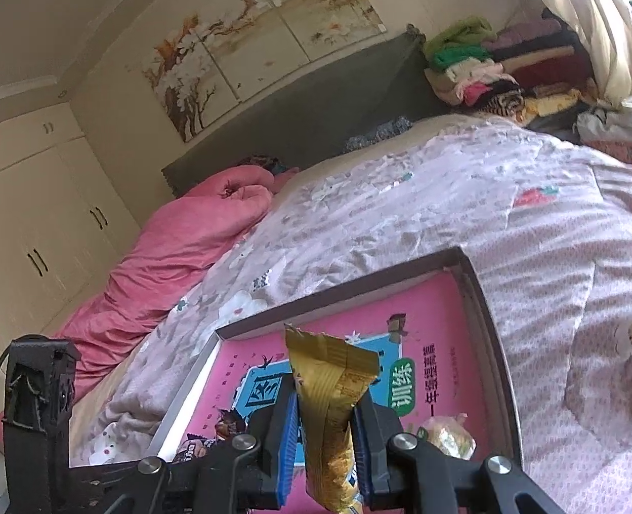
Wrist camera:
As seen in the photo, which lies farther from the camera: point (513,229) or point (261,496)?
=> Point (513,229)
Is the distance from the camera to point (390,98) smaller than the distance from the camera to point (188,360)?
=> No
How much distance separates the camera from point (255,266)?
=> 0.604 m
Estimate how far from the lens point (420,319) is.
=> 0.240 m
How much distance separates the camera from point (292,262)?
=> 0.539 m
What's the spatial distance between point (513,229) and point (292,262)?
=> 0.363 m
